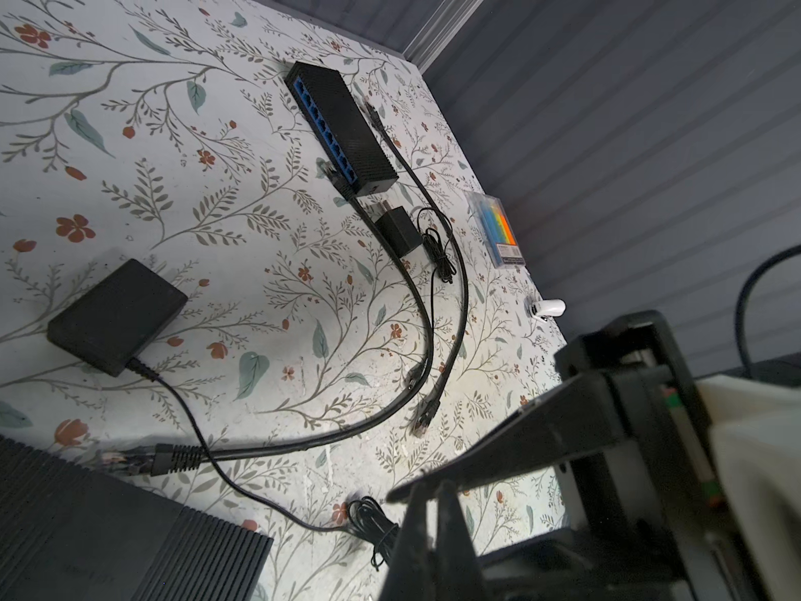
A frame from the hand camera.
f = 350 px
1. Would it be accurate to say the blue-port switch located at <342, 133> is farther from the camera than the ribbed switch located at <74, 530>?
yes
2. Pulled directly away from the camera, would the blue-port switch located at <342, 133> lead the way ahead of the plug?
yes
3. Were the blue-port switch located at <342, 133> moved across to the gripper's other side, would it appear left of the gripper in the image?
no
4. After turning this image a quarter turn clockwise, is the plug above or below the blue-port switch located at <342, 133>?
above
5. If someone accidentally deleted half the image and the adapter vanished, which half went, right or left?
left
6. Would the blue-port switch located at <342, 133> have a bigger row number than the ribbed switch located at <74, 530> in an image array where row 0 is the top?
no
